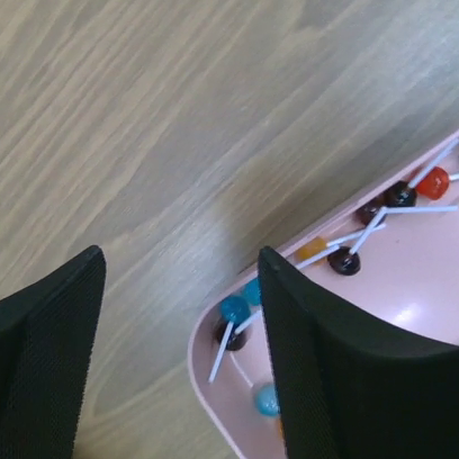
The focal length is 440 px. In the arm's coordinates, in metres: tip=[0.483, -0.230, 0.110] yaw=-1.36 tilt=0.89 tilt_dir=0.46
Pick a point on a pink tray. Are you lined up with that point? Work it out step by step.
Pink tray: pixel (446, 294)
Where the gripper would land if lowered vertically: (234, 229)
Error right in the picture: about 0.101 m
Error up in the picture: about -0.028 m
Picture right, in the arm's axes = (cos(yaw), sin(yaw)) = (cos(-1.36), sin(-1.36)) = (0.209, -0.978)
Picture up, in the arm's axes = (-sin(yaw), cos(yaw)) = (0.978, 0.209)
Move = error right * picture right + error up * picture up = 0.101 * (0.209, -0.978) + (-0.028) * (0.978, 0.209) = (-0.006, -0.105) m
Target = tip + move = (0.483, -0.230) + (-0.006, -0.105) = (0.477, -0.335) m
Distance to move = sqrt((-0.006)^2 + (-0.105)^2) = 0.105 m
Lined up (within 0.02 m)? 0.105 >= 0.02, so no
